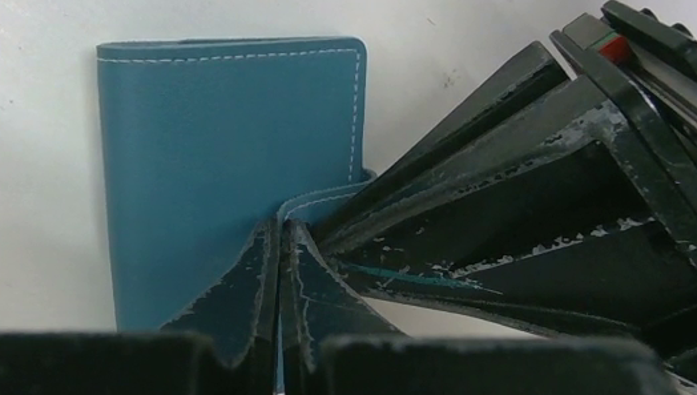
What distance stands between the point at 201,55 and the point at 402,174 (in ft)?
0.196

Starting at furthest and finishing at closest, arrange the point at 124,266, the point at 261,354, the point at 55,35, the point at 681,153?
the point at 124,266, the point at 55,35, the point at 681,153, the point at 261,354

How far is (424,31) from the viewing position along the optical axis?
192 mm

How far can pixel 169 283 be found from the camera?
15.3cm

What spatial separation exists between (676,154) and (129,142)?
0.115 metres

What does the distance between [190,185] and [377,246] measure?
0.051 m

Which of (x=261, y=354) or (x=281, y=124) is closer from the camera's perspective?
(x=261, y=354)

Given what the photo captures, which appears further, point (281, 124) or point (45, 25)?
point (281, 124)

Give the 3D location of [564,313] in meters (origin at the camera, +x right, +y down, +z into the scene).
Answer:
(0.050, 0.027, 0.143)

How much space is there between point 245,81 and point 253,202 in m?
0.034

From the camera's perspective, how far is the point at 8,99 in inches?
4.89

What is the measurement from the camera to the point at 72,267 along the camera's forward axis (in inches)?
5.68

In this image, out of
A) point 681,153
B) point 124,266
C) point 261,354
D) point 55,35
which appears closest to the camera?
point 261,354

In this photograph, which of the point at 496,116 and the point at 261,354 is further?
the point at 496,116

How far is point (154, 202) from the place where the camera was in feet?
0.473

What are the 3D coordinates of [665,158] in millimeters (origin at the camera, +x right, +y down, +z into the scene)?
(55, -7, 106)

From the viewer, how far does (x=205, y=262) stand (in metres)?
0.157

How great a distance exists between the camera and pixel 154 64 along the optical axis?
135 millimetres

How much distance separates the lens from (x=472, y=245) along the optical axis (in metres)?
0.139

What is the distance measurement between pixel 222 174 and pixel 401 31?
0.077m

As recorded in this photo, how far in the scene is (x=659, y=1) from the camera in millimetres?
266

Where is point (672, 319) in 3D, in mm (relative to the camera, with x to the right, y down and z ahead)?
(71, 27, 136)

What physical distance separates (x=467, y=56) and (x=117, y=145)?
0.416ft
